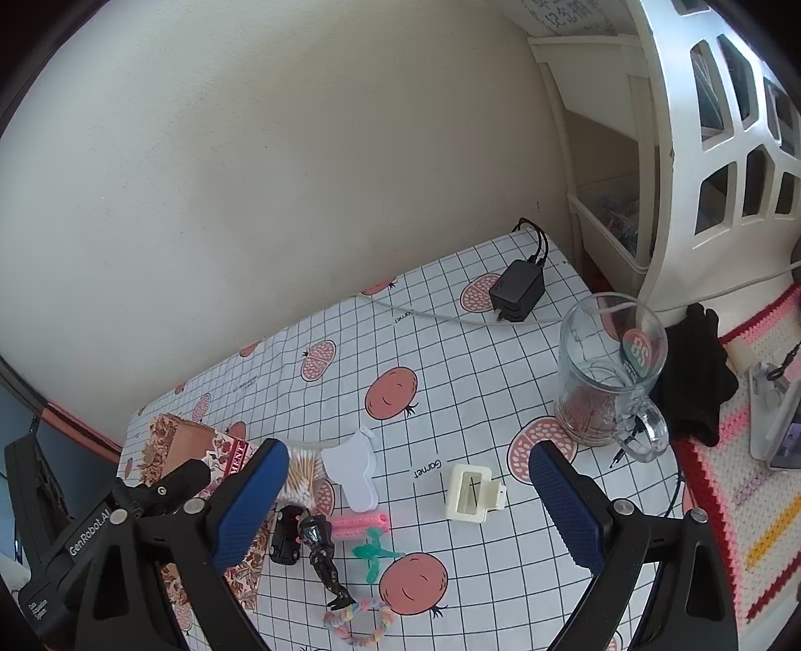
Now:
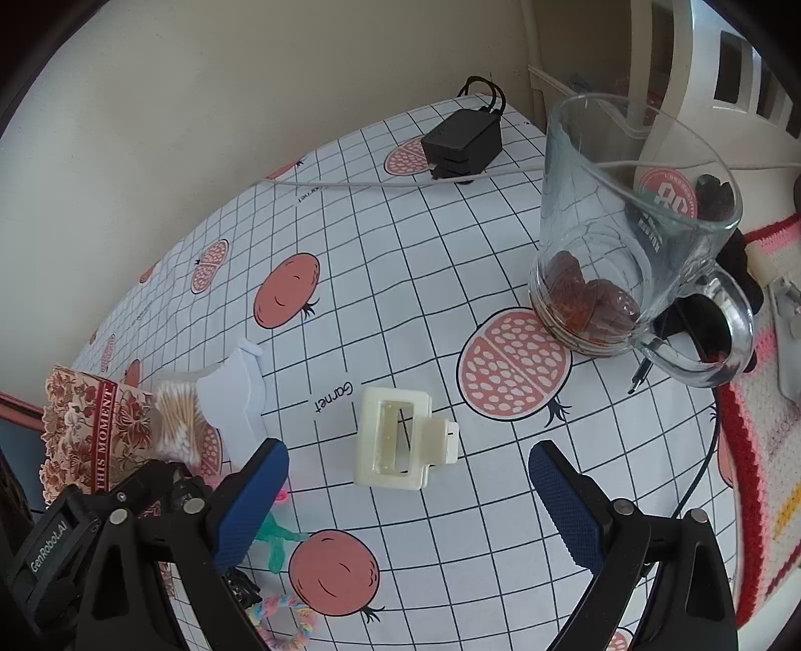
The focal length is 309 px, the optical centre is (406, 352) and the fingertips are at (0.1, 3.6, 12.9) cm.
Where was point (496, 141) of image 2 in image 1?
[541, 287]
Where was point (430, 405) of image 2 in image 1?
[490, 475]
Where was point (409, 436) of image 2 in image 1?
[476, 493]
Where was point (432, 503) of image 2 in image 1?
[487, 534]
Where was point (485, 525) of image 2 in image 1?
[519, 548]
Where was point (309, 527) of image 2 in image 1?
[402, 551]
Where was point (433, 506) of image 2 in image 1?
[487, 536]
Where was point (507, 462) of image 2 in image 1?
[535, 510]
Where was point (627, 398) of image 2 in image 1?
[611, 471]
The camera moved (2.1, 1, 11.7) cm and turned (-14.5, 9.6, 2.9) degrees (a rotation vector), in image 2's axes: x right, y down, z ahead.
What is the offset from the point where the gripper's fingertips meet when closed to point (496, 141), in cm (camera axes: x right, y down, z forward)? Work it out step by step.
Match in image 1: (541, 287)
Lens distortion: too large to triangulate
Depth by eye ≈ 20.6 cm
Right of the camera ≈ 7.6 cm
Down from the camera ≈ -17.7 cm
Offset = (right, down, depth) − fingertips = (7.6, -17.7, 20.6) − (0.1, 3.6, 12.9) = (7.5, -21.3, 7.7) cm
Would the fingertips close on that exact spot? no
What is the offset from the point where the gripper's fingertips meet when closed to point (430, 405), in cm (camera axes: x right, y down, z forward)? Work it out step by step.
Match in image 1: (490, 475)
Lens distortion: too large to triangulate
Depth by eye ≈ 15.6 cm
Right of the camera = (x − centre x) × depth ÷ focal length = (430 − 406) × 15.6 ÷ 309 = 1.2 cm
Down from the camera = (y − centre y) × depth ÷ focal length = (405 − 352) × 15.6 ÷ 309 = 2.7 cm
Offset = (right, down, depth) − fingertips = (1.2, 2.7, 15.6) − (0.1, 3.6, 12.9) = (1.1, -0.9, 2.7) cm
Would the fingertips close on that exact spot? no
